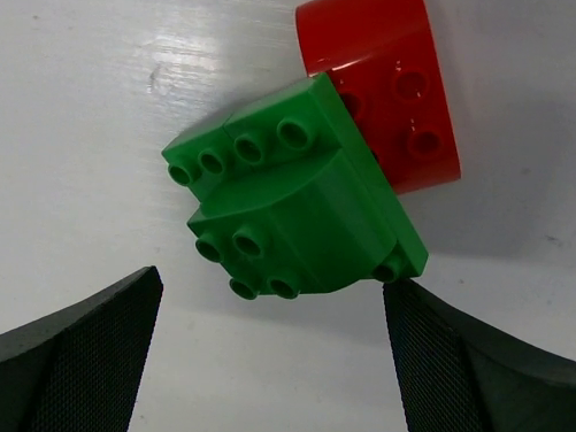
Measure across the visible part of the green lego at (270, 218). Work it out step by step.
Physical size ≈ 5.6 cm
Opposite edges: (198, 252), (380, 168)
Size in pixels = √((380 − 198)² + (252 − 168)²) = 200 px
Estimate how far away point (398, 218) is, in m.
0.120
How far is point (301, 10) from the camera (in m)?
0.113
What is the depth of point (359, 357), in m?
0.198
